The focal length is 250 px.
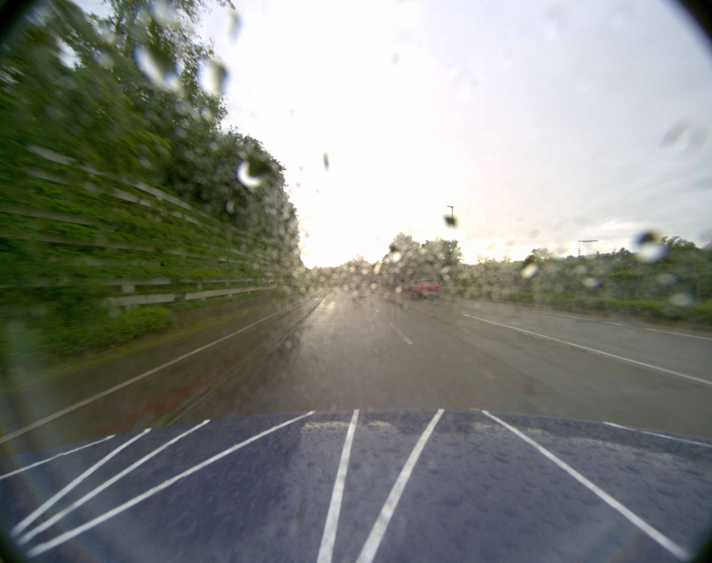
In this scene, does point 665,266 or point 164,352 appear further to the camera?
point 665,266

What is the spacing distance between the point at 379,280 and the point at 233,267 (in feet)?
129

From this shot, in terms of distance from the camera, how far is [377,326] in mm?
8775

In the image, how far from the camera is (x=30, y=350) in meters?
4.29

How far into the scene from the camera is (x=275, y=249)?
90.6 feet

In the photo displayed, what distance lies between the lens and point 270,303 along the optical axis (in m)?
17.4

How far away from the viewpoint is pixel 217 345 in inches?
253

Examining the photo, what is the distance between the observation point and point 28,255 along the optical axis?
17.2 feet

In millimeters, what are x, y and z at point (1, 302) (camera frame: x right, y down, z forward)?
(-7206, 363, 5061)

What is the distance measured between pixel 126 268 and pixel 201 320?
111 inches

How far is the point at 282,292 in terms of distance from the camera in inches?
875

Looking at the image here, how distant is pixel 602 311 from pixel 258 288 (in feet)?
56.0

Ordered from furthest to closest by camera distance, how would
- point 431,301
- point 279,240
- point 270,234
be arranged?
1. point 279,240
2. point 270,234
3. point 431,301

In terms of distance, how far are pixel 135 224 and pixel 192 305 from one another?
3243mm

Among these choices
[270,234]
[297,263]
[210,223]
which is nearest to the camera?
[210,223]

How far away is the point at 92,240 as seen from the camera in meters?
6.68

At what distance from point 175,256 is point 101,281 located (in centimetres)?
317

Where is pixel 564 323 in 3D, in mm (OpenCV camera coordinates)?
(7059, 1321, 8503)

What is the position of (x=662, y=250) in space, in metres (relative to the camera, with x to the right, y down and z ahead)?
(54.73, -6.15, 44.88)

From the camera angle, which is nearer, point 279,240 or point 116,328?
point 116,328

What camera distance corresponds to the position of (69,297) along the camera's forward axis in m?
5.35

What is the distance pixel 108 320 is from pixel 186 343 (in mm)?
1690

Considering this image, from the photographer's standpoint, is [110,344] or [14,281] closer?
[14,281]
